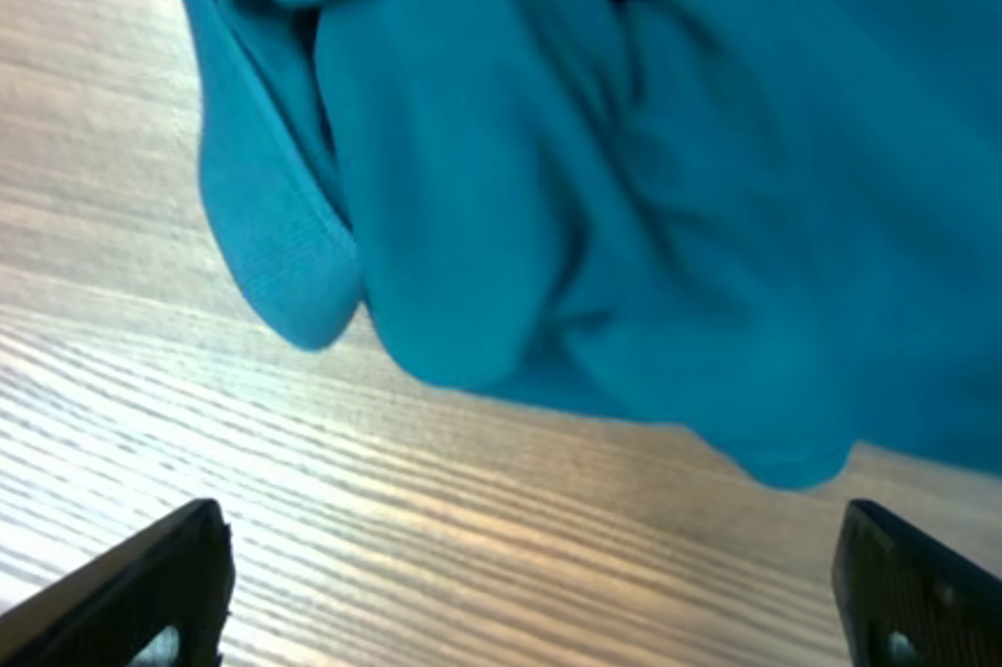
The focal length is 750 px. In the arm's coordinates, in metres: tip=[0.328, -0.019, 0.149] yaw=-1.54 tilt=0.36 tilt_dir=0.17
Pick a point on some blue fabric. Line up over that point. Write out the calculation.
Blue fabric: at (760, 146)
Where the gripper would land: (560, 325)
Gap right in the image ≈ 0.065 m
Gap up in the image ≈ 0.059 m
Image right, in the arm's axes = (cos(yaw), sin(yaw)) = (cos(-1.54), sin(-1.54)) = (0.031, -1.000)
Image up, in the arm's axes = (-sin(yaw), cos(yaw)) = (1.000, 0.031)
Move = gap right * image right + gap up * image up = 0.065 * (0.031, -1.000) + 0.059 * (1.000, 0.031) = (0.061, -0.063) m
Target = tip + move = (0.328, -0.019) + (0.061, -0.063) = (0.389, -0.082) m
Length of the move = sqrt(0.061^2 + (-0.063)^2) = 0.088 m
Lined up already (within 0.02 m)? 0.088 >= 0.02, so no
